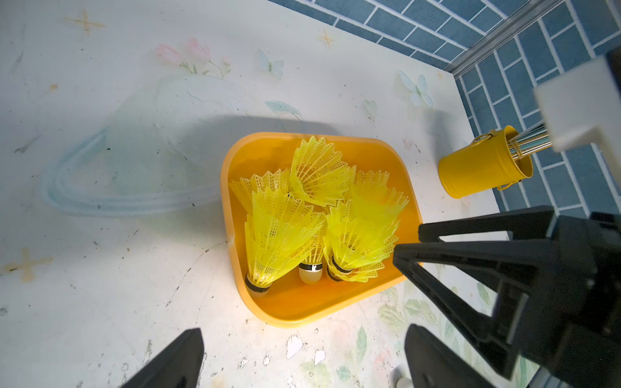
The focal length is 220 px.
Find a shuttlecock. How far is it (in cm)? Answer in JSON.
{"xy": [320, 179], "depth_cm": 23.7}
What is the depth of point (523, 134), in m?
0.388
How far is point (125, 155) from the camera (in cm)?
20.6
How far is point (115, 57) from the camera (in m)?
0.223
